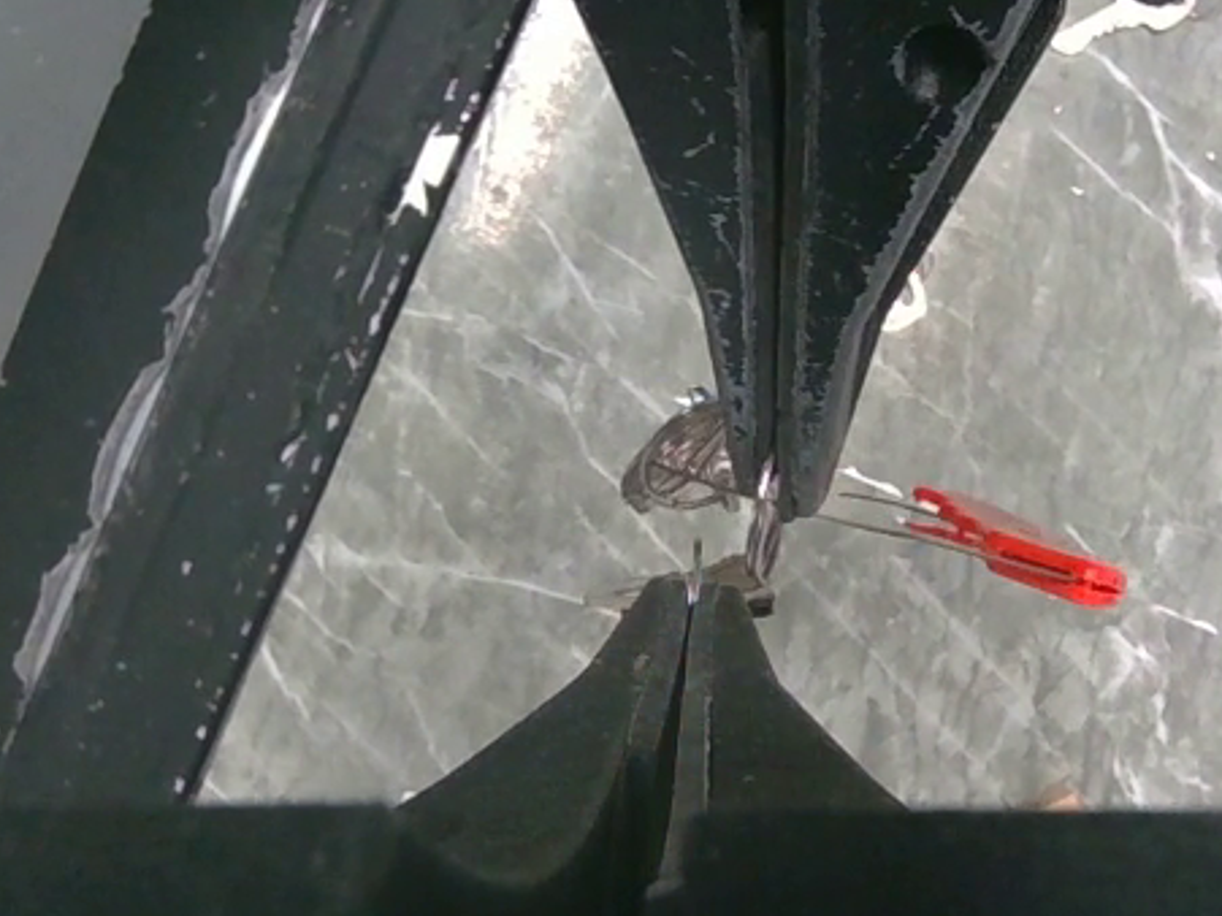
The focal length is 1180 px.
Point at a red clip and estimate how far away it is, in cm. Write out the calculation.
Pixel: (1022, 551)
Opposite edges: (914, 498), (1117, 600)
Size in the image = sqrt((1117 - 914)^2 + (600 - 498)^2) = 227 px
Real size ≈ 8.0 cm
Distance = focal length * real size / size in the image = 1180 * 8.0 / 227 = 41.6 cm
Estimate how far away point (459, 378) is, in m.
0.419
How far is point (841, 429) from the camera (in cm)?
15.2
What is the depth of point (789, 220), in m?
0.124
